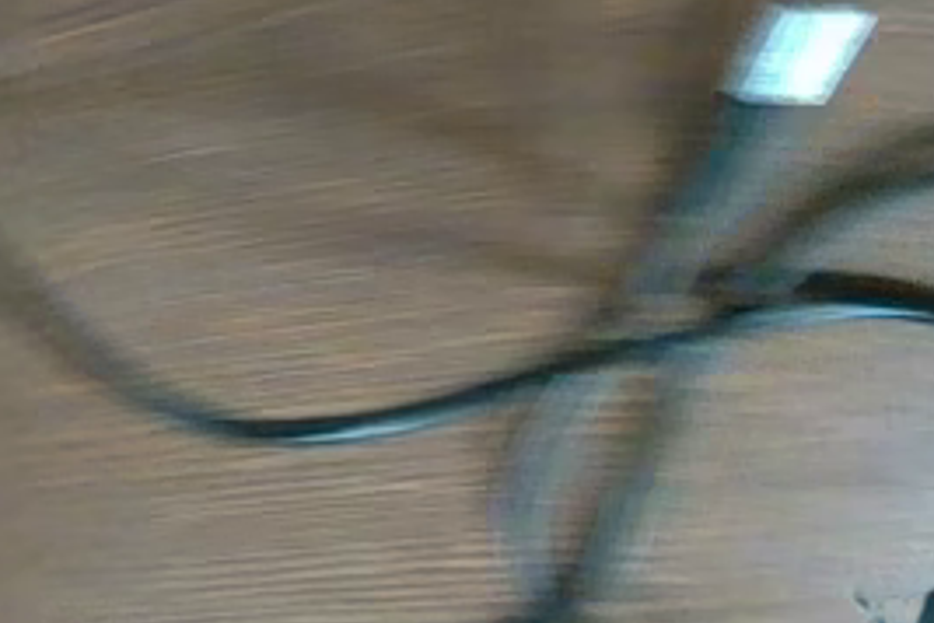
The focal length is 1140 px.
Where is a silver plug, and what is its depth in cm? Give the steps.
Position in the image: (806, 47)
Endpoints: (770, 108), (827, 3)
Span in the image = sqrt((827 - 770)^2 + (108 - 3)^2) = 119 px
Physical span ≈ 1.5 cm
Distance from the camera = focal length * physical span / span in the image = 1140 * 1.5 / 119 = 14.4 cm
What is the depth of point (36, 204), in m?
0.186
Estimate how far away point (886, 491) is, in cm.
15.5
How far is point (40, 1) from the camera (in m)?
0.181
